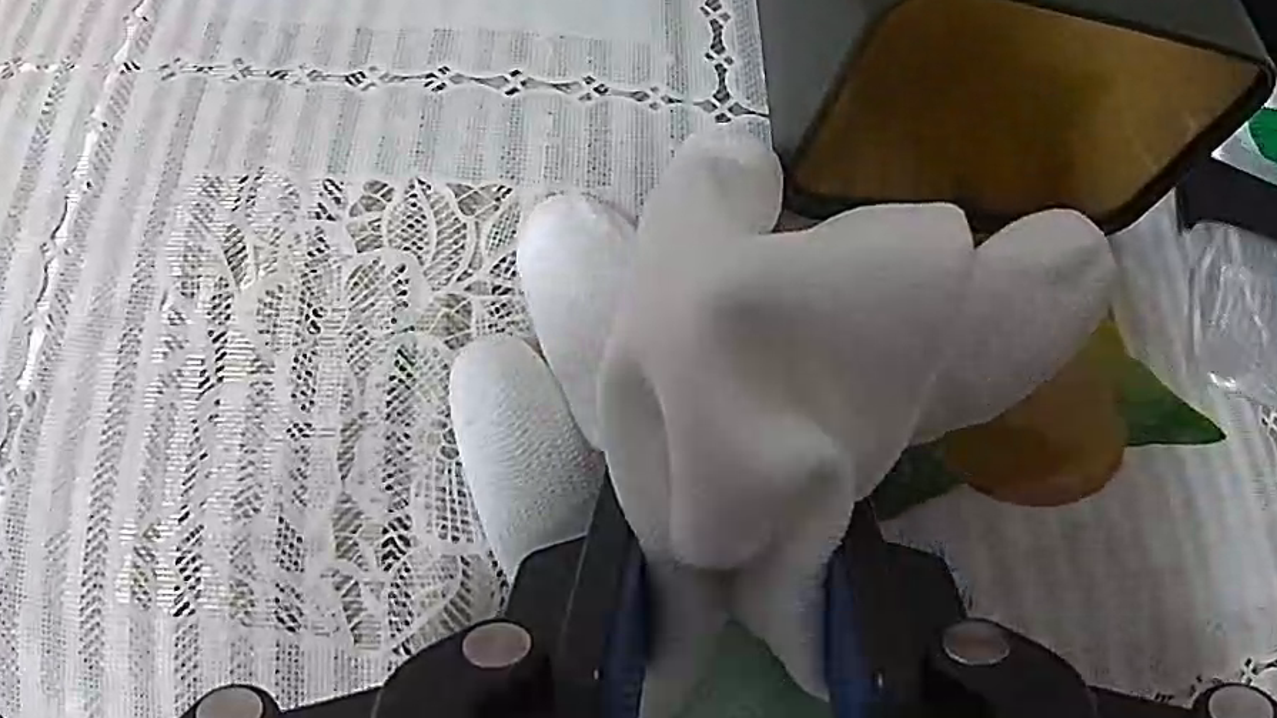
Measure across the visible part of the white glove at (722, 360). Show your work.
Actual size ≈ 5.5 cm
Edges: (528, 216), (880, 478)
Apparent size = √((880 − 528)² + (478 − 216)²) = 439 px
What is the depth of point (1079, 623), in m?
0.134
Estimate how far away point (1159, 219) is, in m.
0.188
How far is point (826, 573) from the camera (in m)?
0.093
